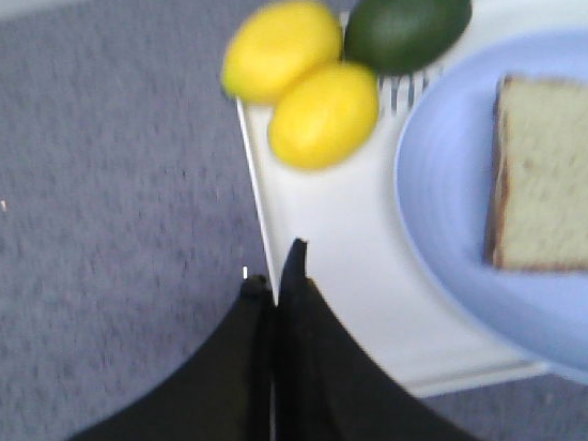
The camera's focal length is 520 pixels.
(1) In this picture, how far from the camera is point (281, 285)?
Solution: 13.1 centimeters
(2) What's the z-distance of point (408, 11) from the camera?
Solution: 31.6 centimeters
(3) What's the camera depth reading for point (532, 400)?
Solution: 29.2 centimeters
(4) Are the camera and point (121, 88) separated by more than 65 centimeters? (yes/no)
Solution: no
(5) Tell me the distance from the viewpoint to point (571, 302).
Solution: 30.6 centimeters
